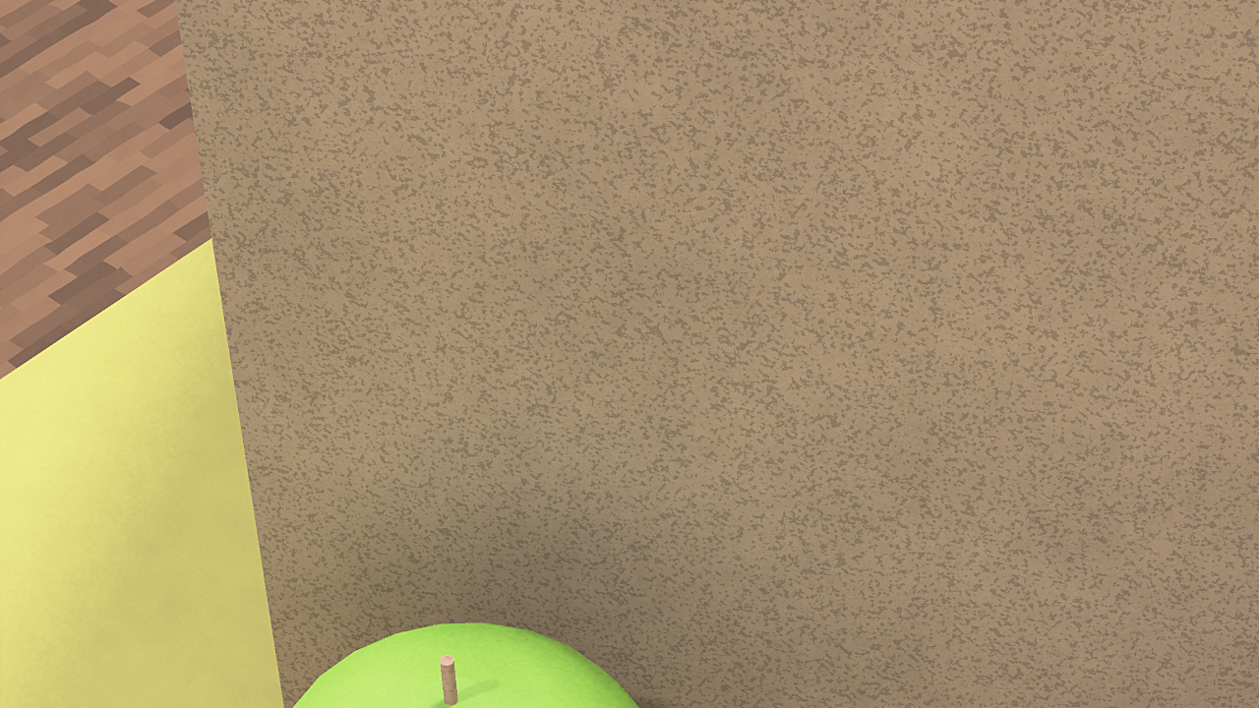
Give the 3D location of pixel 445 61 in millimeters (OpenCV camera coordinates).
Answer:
(-31, -49, 552)

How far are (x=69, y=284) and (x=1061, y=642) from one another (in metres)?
1.240

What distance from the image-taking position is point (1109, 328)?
0.556 metres

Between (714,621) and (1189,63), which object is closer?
(1189,63)

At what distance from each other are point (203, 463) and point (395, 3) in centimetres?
21.3

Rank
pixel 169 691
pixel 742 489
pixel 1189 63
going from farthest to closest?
pixel 169 691, pixel 742 489, pixel 1189 63

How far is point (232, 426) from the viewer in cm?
74.4

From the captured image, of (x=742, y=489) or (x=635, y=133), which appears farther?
(x=742, y=489)

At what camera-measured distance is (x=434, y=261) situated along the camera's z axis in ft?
1.910

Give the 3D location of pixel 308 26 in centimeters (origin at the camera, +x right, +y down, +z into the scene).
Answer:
(-5.4, -5.5, 55.4)

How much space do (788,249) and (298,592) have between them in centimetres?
14.2

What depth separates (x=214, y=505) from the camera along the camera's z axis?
72.4 centimetres

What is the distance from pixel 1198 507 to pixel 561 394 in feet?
0.377

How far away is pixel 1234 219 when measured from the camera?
0.535m

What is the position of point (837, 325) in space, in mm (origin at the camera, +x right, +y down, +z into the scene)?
(36, -5, 570)

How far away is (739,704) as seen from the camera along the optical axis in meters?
0.639

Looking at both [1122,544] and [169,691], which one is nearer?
[1122,544]

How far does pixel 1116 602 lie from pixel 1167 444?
4.0 cm

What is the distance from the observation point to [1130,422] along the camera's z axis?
56.8 centimetres

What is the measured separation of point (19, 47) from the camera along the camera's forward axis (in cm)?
195.0

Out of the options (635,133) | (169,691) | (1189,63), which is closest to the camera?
(1189,63)

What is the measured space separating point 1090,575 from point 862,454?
4.7 cm

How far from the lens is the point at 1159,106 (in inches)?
20.61
